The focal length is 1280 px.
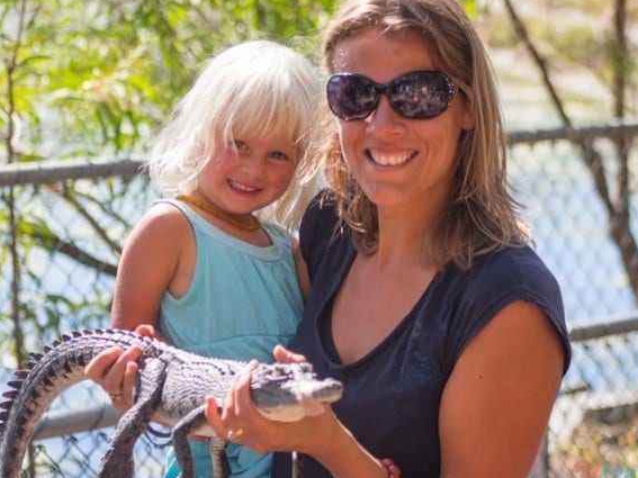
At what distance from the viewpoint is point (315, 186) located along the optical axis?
2665mm

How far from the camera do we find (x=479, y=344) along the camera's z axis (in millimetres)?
2020

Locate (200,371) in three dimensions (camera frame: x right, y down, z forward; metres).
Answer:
(-0.19, 0.21, 2.02)

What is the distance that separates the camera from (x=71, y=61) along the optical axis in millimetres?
4051

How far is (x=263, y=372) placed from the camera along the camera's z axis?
1.79 meters

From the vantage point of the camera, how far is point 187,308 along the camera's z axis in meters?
2.44

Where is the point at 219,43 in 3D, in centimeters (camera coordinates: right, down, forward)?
(-34, -68, 442)

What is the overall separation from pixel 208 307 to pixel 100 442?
2.86ft

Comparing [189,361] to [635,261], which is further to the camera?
[635,261]

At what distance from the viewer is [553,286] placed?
81.2 inches

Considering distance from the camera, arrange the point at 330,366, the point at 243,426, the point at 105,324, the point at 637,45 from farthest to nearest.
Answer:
the point at 637,45
the point at 105,324
the point at 330,366
the point at 243,426

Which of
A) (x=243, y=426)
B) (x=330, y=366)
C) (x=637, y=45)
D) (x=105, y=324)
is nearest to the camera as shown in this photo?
(x=243, y=426)

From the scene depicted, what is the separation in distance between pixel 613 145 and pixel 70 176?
10.1 feet

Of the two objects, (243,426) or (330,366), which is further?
(330,366)

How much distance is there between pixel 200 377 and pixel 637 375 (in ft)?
16.3

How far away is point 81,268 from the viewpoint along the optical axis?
12.4 feet

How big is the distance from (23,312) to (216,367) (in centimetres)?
161

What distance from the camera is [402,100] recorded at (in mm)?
2129

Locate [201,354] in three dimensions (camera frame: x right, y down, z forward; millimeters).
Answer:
(-220, 218, 2399)

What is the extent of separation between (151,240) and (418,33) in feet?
2.11

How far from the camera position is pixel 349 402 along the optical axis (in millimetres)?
2142

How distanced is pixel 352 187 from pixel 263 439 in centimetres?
78

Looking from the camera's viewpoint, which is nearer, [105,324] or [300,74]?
[300,74]
